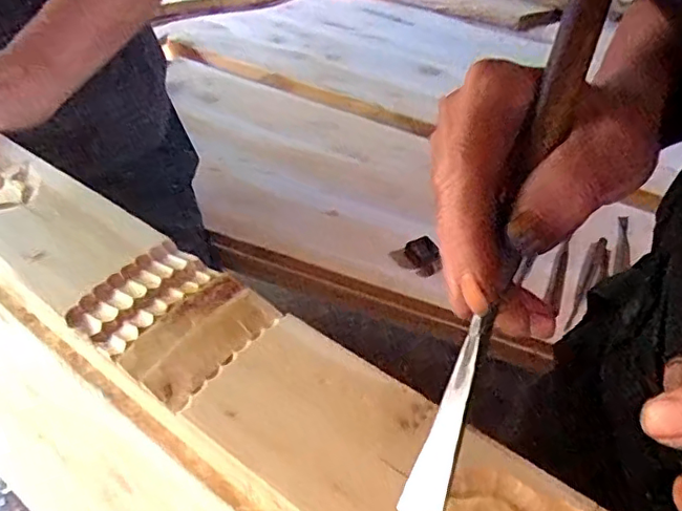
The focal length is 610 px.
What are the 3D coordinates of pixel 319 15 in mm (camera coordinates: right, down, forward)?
(-70, -805, 2020)

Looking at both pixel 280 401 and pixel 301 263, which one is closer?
pixel 280 401

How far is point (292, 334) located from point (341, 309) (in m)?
0.739

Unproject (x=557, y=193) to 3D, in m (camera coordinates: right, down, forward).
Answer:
(0.075, -0.022, 0.204)

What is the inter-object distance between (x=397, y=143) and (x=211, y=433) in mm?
1150

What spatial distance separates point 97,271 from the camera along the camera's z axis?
34.6 cm

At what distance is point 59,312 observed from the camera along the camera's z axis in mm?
332

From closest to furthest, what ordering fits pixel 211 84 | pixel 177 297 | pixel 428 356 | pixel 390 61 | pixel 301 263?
pixel 177 297 → pixel 428 356 → pixel 301 263 → pixel 211 84 → pixel 390 61

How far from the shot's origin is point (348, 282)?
106.5 centimetres

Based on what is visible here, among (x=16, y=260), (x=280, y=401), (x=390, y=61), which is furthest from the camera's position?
(x=390, y=61)

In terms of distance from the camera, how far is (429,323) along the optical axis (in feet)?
3.264

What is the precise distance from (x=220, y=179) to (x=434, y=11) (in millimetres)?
1462

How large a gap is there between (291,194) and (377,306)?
319 millimetres

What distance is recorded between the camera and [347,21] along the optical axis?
2017 mm

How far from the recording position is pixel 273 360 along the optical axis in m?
0.282

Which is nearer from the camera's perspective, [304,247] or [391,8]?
[304,247]

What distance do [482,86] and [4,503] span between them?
1.498 m

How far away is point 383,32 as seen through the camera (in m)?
2.010

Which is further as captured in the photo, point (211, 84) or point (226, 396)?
point (211, 84)

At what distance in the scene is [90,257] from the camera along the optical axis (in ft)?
1.156

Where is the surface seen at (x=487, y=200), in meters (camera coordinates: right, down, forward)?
(0.051, -0.019, 0.207)

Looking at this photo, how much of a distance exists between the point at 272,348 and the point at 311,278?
2.567 feet

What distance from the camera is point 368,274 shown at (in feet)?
3.526
